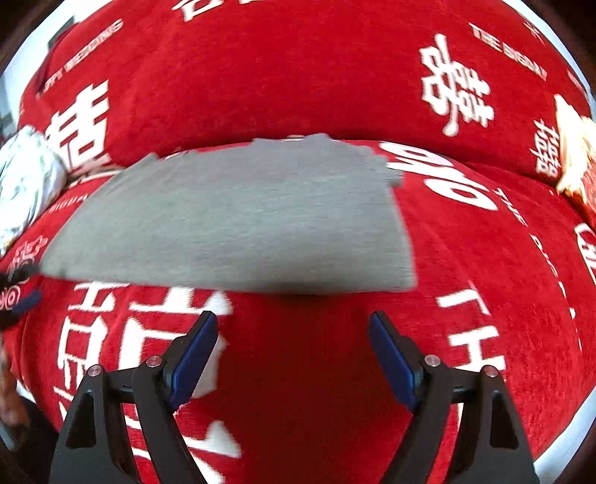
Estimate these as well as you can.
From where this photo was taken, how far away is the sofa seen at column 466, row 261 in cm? 15.1
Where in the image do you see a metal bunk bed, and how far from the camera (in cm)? Not found
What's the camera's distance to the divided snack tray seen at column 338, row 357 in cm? No divided snack tray in view
